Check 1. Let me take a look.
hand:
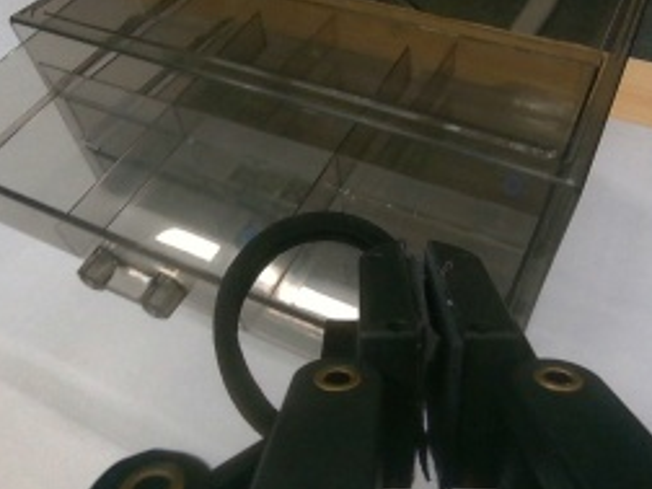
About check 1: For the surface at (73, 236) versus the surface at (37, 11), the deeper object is the surface at (37, 11).
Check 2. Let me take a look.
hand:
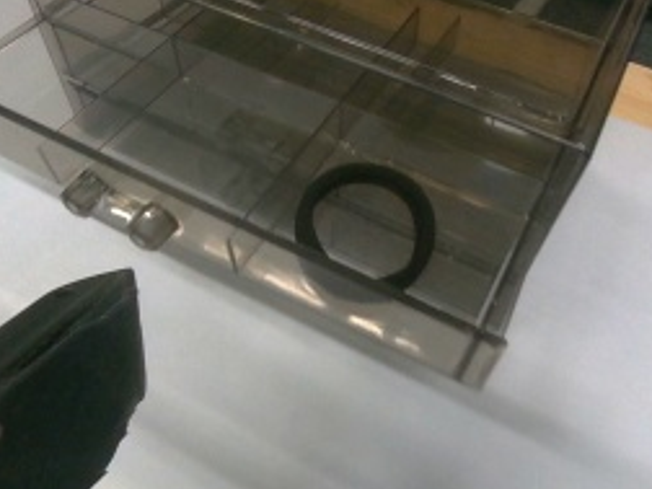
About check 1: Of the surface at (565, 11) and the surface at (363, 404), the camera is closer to the surface at (363, 404).
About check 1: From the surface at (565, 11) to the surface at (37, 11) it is 221 mm.
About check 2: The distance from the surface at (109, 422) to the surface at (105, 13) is 196 mm.
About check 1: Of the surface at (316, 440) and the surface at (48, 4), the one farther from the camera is the surface at (48, 4).
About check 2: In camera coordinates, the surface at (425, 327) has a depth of 138 mm.
